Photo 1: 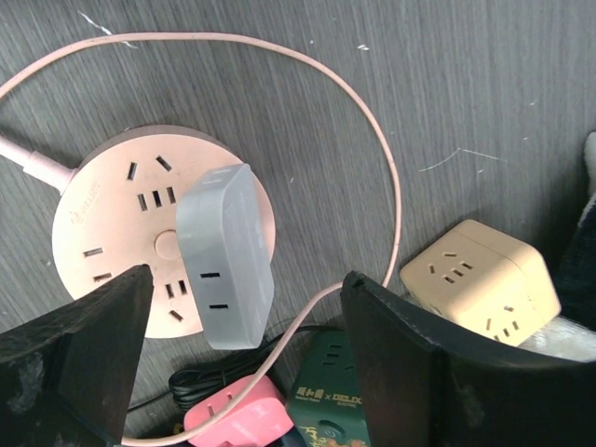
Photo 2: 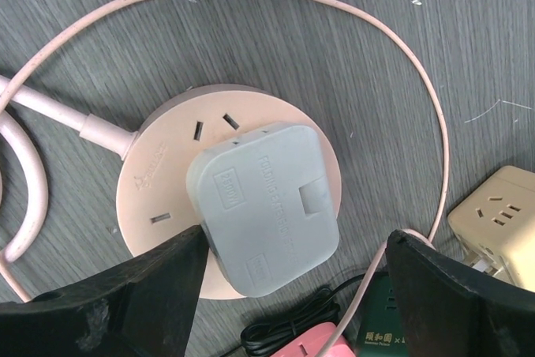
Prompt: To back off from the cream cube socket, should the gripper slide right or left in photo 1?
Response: left

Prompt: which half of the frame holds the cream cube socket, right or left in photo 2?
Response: right

